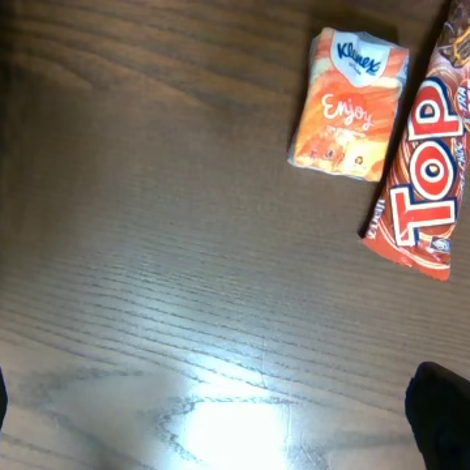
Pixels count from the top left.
the orange packet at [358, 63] separation from fingertips	19.7 cm
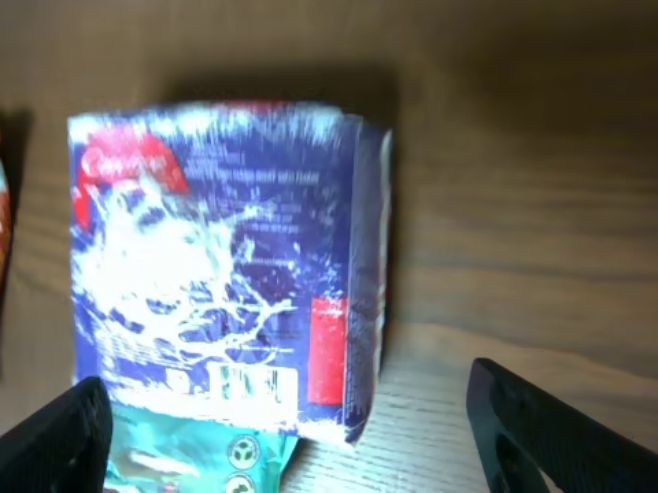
the green packet separation from fingertips	12.8 cm
